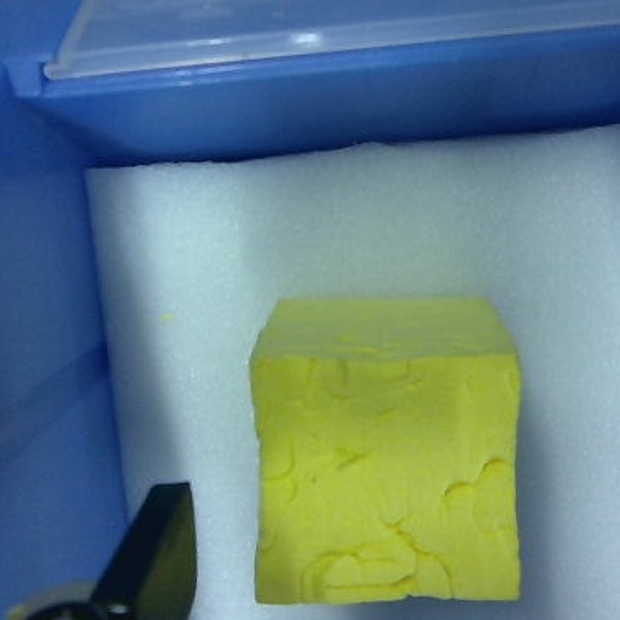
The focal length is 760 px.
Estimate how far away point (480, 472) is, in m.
0.17
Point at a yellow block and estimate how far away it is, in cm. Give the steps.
Position in the image: (386, 448)
Endpoints: (258, 451), (515, 451)
Size in pixels = 515 - 258 = 257 px
Physical size ≈ 5.7 cm
Distance from the camera = focal length · physical size / size in pixels = 760 · 5.7 / 257 = 16.9 cm
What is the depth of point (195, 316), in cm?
22.8
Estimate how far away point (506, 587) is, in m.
0.17
